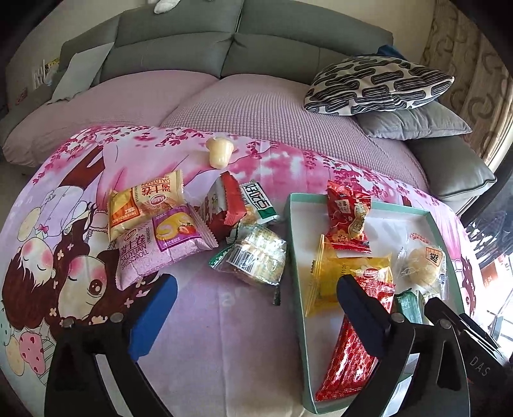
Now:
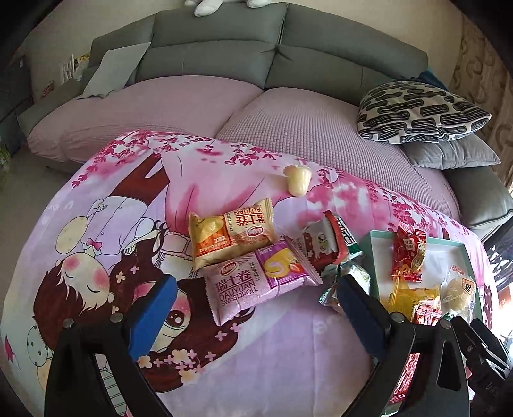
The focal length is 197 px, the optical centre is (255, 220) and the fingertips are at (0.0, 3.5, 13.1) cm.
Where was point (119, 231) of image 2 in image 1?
[61, 215]
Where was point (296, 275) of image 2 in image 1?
[185, 237]
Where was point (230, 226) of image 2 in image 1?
[135, 197]
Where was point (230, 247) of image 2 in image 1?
[138, 217]
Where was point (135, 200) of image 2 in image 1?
[76, 187]
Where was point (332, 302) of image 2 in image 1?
[229, 268]
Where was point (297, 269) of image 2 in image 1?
[186, 231]
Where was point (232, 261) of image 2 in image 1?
[134, 228]
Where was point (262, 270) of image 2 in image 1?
[154, 234]
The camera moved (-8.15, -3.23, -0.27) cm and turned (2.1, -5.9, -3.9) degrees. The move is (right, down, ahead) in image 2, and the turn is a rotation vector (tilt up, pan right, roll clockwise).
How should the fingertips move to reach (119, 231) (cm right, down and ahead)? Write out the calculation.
Match in image 1: (61, 215)
Lens distortion: too large to triangulate
Depth ≈ 20.6 cm
Right of the camera ≈ -17.2 cm
Down from the camera ≈ 1.4 cm
From the fingertips = (right, down, depth) − fingertips = (-17.2, 1.4, 20.6) − (0.0, 3.5, 13.1) = (-17.2, -2.1, 7.5) cm
Between the fingers? no
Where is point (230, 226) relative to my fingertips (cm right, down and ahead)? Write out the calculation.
Match in image 1: (135, 197)
Lens distortion: too large to triangulate
Depth ≈ 19.9 cm
Right of the camera = (x − centre x) × depth ÷ focal length = (230 − 255) × 19.9 ÷ 197 = -2.5 cm
Down from the camera = (y − centre y) × depth ÷ focal length = (226 − 220) × 19.9 ÷ 197 = 0.6 cm
From the fingertips = (right, down, depth) − fingertips = (-2.5, 0.6, 19.9) − (0.0, 3.5, 13.1) = (-2.5, -2.9, 6.8) cm
Between the fingers? no
